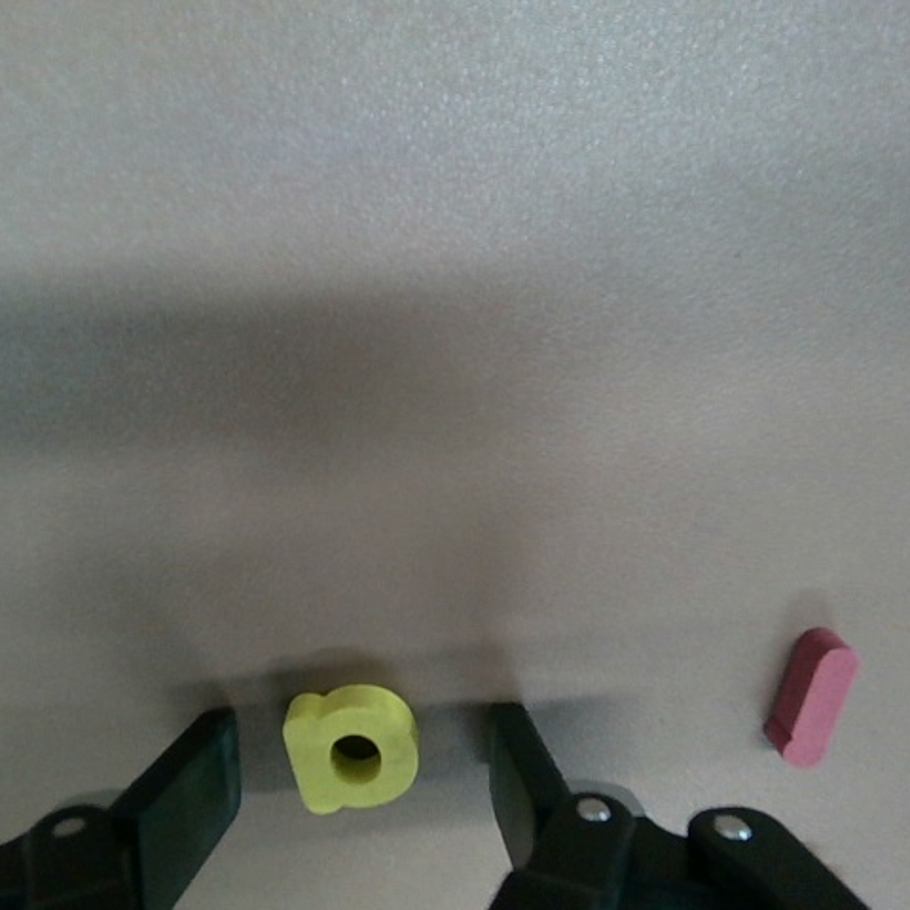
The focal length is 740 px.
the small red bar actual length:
2.9 centimeters
